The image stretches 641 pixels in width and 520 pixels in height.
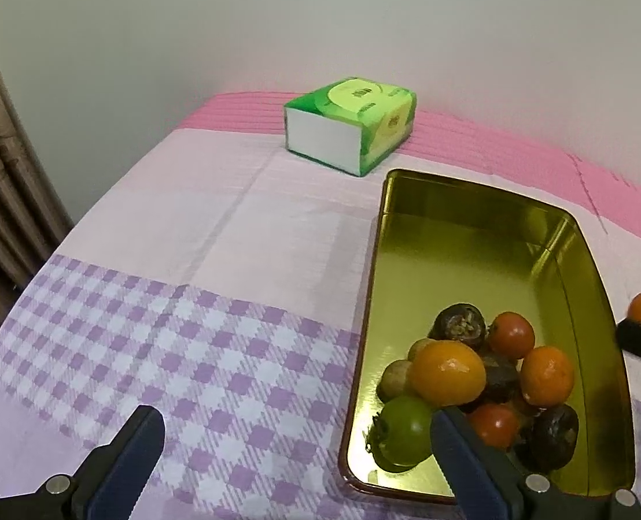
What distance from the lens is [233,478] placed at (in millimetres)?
163

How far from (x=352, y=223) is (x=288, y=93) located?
32.9 cm

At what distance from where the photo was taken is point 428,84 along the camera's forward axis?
1.497ft

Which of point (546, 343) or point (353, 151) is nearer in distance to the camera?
point (546, 343)

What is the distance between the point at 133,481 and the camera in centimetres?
7.0

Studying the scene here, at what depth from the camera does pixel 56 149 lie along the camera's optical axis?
0.734 metres

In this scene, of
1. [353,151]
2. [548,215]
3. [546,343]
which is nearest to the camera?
[546,343]

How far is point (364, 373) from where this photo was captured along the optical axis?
209mm

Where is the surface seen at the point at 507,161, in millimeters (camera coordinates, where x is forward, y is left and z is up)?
(401, -237, 132)

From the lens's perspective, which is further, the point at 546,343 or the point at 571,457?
the point at 546,343

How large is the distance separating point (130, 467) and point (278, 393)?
0.439ft

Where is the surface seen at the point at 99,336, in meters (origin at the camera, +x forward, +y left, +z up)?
(0.224, 0.163, -0.052)

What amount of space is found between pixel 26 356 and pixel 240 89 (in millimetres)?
499

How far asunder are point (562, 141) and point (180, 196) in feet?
1.735

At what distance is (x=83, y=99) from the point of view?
1.976ft

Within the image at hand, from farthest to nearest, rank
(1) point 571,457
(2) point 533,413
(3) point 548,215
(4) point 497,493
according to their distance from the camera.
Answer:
(3) point 548,215
(2) point 533,413
(1) point 571,457
(4) point 497,493

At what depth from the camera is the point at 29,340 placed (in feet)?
0.718

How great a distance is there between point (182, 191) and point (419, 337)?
264mm

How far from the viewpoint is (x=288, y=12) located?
0.427m

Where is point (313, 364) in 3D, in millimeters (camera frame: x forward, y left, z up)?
(214, 4, -64)

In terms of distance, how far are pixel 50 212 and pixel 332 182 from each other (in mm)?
970

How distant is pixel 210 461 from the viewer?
168 mm

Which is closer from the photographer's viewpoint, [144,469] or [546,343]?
[144,469]
